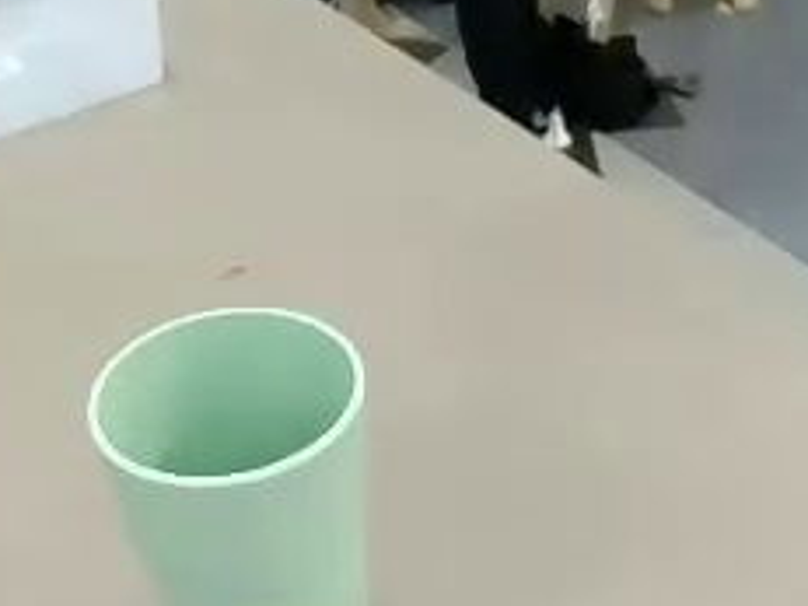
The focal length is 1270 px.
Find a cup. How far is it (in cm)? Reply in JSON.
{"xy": [243, 534], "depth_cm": 36.9}
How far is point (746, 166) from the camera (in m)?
2.403
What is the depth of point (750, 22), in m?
2.973
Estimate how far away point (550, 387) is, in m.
0.627
